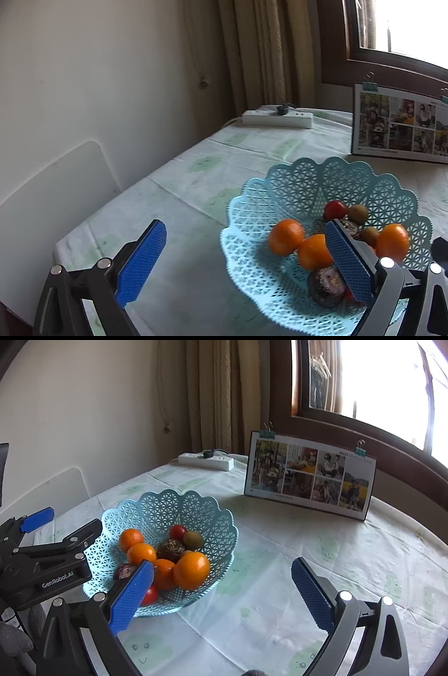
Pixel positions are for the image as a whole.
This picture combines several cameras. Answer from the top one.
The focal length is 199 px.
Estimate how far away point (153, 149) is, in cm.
66.2
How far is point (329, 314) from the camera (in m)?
0.117
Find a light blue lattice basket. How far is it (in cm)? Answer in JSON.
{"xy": [313, 176], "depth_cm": 25.1}
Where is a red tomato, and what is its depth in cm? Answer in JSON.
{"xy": [334, 210], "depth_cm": 21.1}
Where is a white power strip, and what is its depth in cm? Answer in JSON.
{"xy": [277, 117], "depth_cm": 49.0}
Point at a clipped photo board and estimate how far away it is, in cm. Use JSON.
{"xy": [404, 125], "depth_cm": 29.7}
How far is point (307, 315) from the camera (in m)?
0.118
